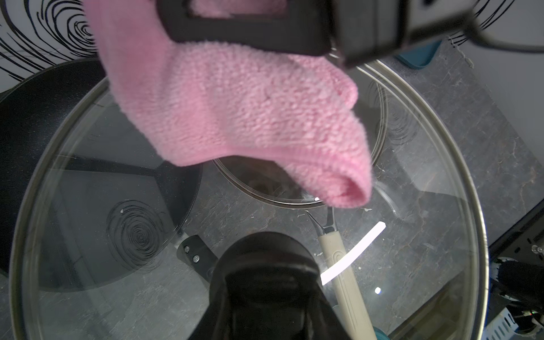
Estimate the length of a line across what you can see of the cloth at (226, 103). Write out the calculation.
True span: about 11.7 cm
Endpoints: (102, 61), (369, 151)
Apparent span = sqrt((369 - 102)^2 + (151 - 61)^2) = 282 px
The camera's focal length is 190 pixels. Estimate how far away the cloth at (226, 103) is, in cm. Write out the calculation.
Distance from the camera = focal length * true span / apparent span = 190 * 11.7 / 282 = 7.9 cm
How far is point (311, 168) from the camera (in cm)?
7.7
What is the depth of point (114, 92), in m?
0.08
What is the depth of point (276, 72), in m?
0.08
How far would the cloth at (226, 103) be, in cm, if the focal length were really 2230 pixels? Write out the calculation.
Distance from the camera = focal length * true span / apparent span = 2230 * 11.7 / 282 = 92.5 cm
